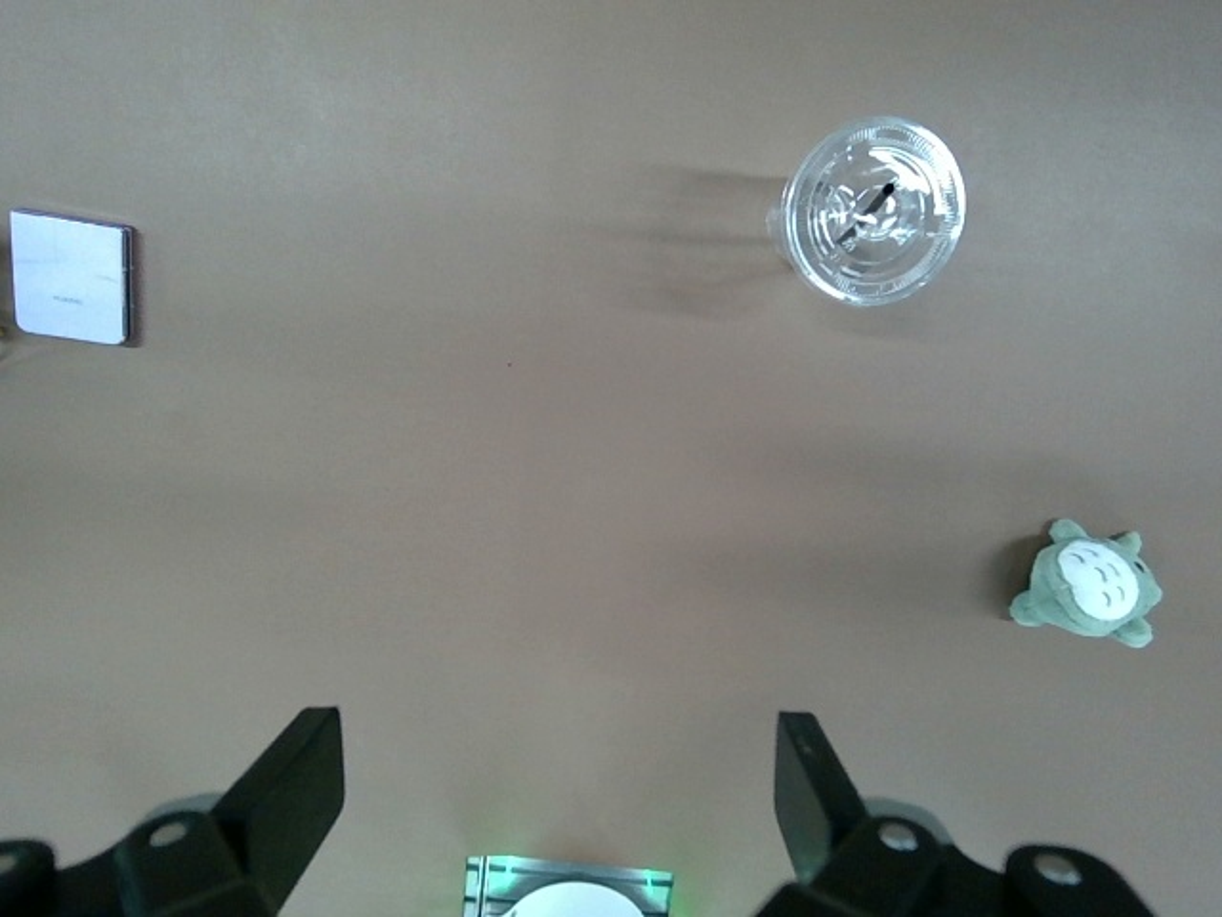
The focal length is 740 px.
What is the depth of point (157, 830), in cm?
10.6
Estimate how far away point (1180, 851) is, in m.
0.70
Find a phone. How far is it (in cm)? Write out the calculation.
Pixel: (73, 277)
Endpoints: (73, 216), (73, 339)
Span in the image = 339 − 216 = 123 px
True span ≈ 8.6 cm
Depth = focal length × true span ÷ span in the image = 740 × 8.6 ÷ 123 = 51.7 cm
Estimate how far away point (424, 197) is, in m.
0.53
